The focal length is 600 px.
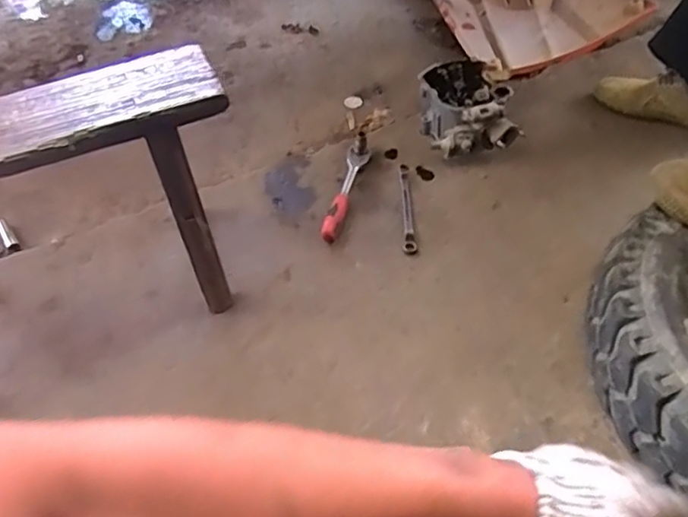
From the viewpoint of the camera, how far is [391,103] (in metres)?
1.24

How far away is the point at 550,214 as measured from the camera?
3.143 feet

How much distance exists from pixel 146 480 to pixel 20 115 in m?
0.59

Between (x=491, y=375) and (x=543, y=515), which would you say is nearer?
(x=543, y=515)

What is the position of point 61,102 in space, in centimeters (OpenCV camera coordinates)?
(-33.8, -18.7, 71.5)

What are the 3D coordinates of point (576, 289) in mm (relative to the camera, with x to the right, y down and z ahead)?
(334, 44, 854)

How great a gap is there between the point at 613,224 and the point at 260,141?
0.65 meters

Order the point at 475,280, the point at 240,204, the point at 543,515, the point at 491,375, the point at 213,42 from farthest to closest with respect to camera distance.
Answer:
the point at 213,42
the point at 240,204
the point at 475,280
the point at 491,375
the point at 543,515

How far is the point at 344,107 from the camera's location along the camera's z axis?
4.073 ft

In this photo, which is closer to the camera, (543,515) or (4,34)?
(543,515)

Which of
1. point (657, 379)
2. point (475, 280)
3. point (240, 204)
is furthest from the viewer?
point (240, 204)

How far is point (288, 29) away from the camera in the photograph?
145.1cm

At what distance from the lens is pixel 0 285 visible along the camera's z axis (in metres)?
0.93

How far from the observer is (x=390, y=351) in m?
0.81

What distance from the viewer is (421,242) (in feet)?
3.04

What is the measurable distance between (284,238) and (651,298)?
53.8cm

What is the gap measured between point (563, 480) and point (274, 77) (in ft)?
3.82

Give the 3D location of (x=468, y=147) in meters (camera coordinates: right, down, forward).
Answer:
(0.215, -0.191, 1.032)

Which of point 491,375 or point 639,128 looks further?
point 639,128

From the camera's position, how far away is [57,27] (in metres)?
1.54

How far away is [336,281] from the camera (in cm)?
89.3

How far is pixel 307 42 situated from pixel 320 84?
0.19 m

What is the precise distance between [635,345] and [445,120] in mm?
548
